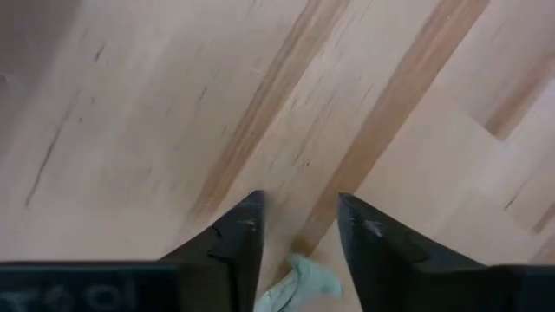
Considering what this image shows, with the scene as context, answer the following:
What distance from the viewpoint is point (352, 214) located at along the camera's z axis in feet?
0.297

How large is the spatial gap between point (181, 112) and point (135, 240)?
0.055 m

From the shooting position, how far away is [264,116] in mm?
108

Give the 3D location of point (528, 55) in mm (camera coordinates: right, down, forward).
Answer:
(103, -43, 115)

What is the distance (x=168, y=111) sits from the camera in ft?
0.340

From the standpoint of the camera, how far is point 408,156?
0.118m

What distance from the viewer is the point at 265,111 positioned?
4.24 inches

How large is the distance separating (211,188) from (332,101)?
0.193 feet

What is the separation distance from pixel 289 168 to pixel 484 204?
93 mm

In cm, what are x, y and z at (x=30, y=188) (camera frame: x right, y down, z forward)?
(-9.2, 1.1, 10.3)

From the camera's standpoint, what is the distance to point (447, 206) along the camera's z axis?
0.126m

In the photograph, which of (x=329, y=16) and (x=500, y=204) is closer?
(x=329, y=16)

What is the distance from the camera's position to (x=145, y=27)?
0.318 feet

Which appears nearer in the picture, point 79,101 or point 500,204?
point 79,101

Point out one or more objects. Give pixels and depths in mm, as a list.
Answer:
- pale green Stevia sachet [298, 279]: 124 mm

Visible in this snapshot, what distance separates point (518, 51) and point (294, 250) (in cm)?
12.4

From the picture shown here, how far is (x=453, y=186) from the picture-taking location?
0.407 feet
